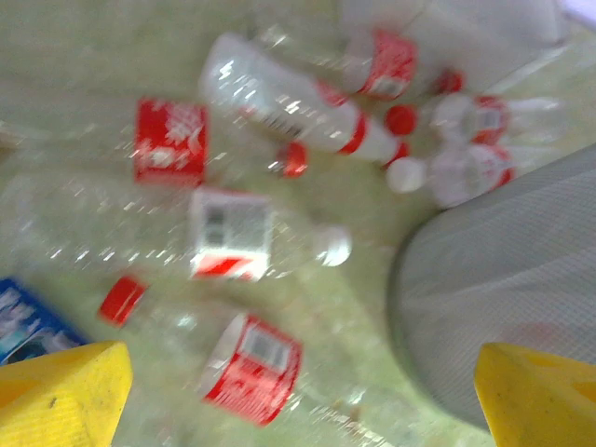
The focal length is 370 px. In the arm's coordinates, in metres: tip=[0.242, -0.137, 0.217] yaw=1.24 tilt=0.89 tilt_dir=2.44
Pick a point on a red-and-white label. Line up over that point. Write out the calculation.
Red-and-white label: pixel (170, 144)
Spot straight below the gripper: (192, 334)
Offset right in the image ≈ -0.034 m
Offset up in the image ≈ 0.120 m
Image right, in the arm's axes = (cos(yaw), sin(yaw)) = (cos(1.24), sin(1.24)) = (0.325, 0.946)
Image up, in the arm's axes = (-sin(yaw), cos(yaw)) = (-0.946, 0.325)
Move = offset right × image right + offset up × image up = -0.034 × (0.325, 0.946) + 0.120 × (-0.946, 0.325) = (-0.125, 0.007) m
New position = tip + move = (0.242, -0.137) + (-0.125, 0.007) = (0.117, -0.130) m
Length of the move = √((-0.125)² + 0.007²) = 0.125 m
Lined up before moving (within 0.02 m)? 0.125 ≥ 0.02, so no
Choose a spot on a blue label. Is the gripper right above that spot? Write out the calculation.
Blue label: pixel (32, 331)
Spot straight below the gripper: (192, 334)
Offset right in the image ≈ -0.092 m
Offset up in the image ≈ 0.000 m
Image right, in the arm's axes = (cos(yaw), sin(yaw)) = (cos(1.24), sin(1.24)) = (0.325, 0.946)
Image up, in the arm's axes = (-sin(yaw), cos(yaw)) = (-0.946, 0.325)
Move = offset right × image right + offset up × image up = -0.092 × (0.325, 0.946) + 0.000 × (-0.946, 0.325) = (-0.030, -0.087) m
New position = tip + move = (0.242, -0.137) + (-0.030, -0.087) = (0.212, -0.224) m
Length of the move = √((-0.030)² + (-0.087)²) = 0.092 m
Lined up (within 0.02 m)? 0.092 ≥ 0.02, so no
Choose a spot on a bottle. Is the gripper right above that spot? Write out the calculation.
Bottle: pixel (292, 106)
Spot straight below the gripper: (192, 334)
Offset right in the image ≈ 0.055 m
Offset up in the image ≈ 0.179 m
Image right, in the arm's axes = (cos(yaw), sin(yaw)) = (cos(1.24), sin(1.24)) = (0.325, 0.946)
Image up, in the arm's axes = (-sin(yaw), cos(yaw)) = (-0.946, 0.325)
Move = offset right × image right + offset up × image up = 0.055 × (0.325, 0.946) + 0.179 × (-0.946, 0.325) = (-0.151, 0.110) m
New position = tip + move = (0.242, -0.137) + (-0.151, 0.110) = (0.091, -0.027) m
Length of the move = √((-0.151)² + 0.110²) = 0.187 m
Lined up (within 0.02 m)? 0.187 ≥ 0.02, so no
